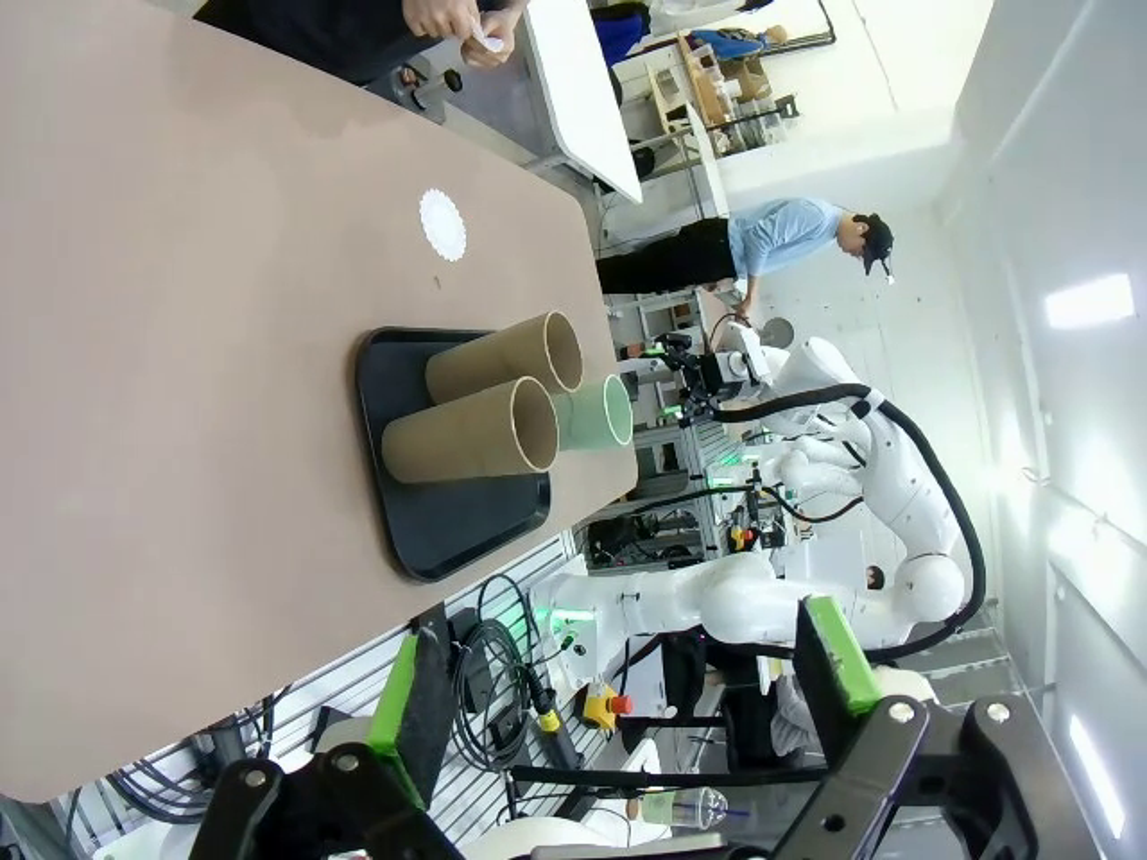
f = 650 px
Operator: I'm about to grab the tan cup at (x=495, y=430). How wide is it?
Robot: Approx. 7.3cm
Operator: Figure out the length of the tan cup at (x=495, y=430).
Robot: Approx. 17.3cm
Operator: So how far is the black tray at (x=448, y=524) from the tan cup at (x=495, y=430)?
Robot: Approx. 19.0cm
